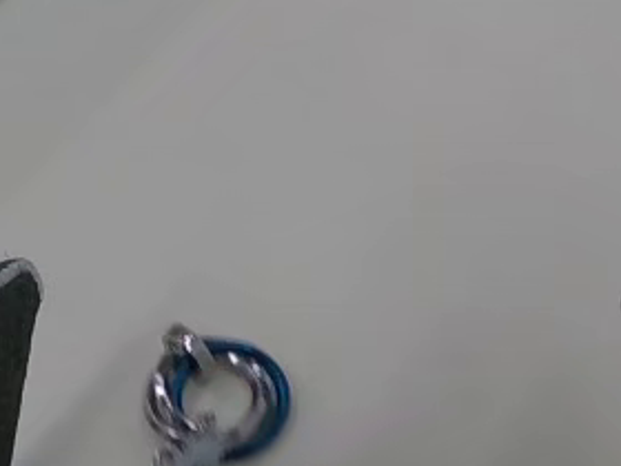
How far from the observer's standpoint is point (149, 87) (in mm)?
198

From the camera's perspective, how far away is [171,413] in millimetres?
142

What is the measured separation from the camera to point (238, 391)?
0.471ft

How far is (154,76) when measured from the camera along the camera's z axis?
20.1 cm

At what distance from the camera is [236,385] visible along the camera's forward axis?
5.68 inches

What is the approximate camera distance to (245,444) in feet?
0.454

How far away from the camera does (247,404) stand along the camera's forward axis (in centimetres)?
14.2

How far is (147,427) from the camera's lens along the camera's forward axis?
14.2 cm
